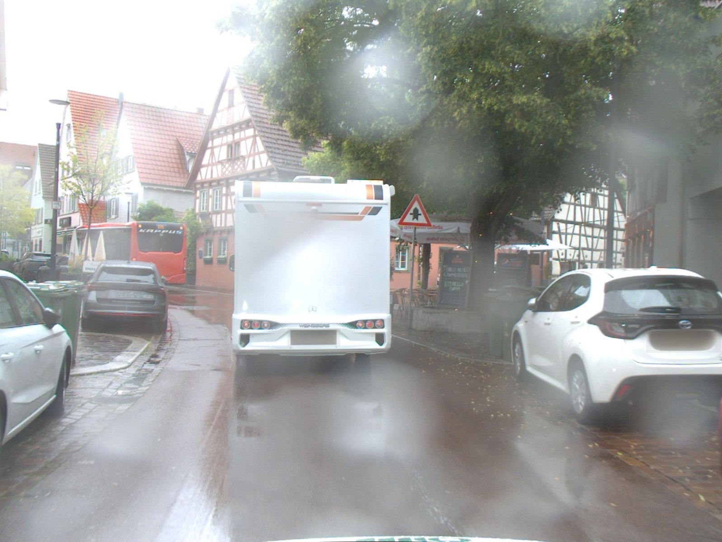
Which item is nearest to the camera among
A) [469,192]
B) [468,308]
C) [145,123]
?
[468,308]

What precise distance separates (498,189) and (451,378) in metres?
6.10

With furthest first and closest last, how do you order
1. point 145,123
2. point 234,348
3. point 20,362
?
point 145,123 > point 234,348 > point 20,362

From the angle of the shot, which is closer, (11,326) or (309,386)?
(11,326)

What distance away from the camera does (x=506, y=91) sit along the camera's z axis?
35.1 feet

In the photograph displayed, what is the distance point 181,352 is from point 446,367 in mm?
4579

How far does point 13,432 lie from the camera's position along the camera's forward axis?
5272 millimetres

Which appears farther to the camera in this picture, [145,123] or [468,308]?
[145,123]

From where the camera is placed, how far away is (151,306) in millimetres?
15268

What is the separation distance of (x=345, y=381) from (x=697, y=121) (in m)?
7.53

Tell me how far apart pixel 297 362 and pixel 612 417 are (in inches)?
174

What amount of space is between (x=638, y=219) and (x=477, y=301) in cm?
737

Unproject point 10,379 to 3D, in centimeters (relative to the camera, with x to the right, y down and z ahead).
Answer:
(-247, 73, 518)

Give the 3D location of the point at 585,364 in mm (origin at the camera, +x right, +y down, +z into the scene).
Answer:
(2142, 849, 6932)

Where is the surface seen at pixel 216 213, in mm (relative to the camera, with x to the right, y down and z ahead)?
(-7615, -2881, 38512)

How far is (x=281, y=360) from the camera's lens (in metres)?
9.81

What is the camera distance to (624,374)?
673 cm

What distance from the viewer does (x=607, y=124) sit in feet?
41.1

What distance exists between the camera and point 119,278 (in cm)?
1507

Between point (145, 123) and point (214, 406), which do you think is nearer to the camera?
point (214, 406)

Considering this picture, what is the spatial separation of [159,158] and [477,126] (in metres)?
38.2

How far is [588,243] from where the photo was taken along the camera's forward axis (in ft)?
160

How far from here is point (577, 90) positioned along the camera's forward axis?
35.7 ft
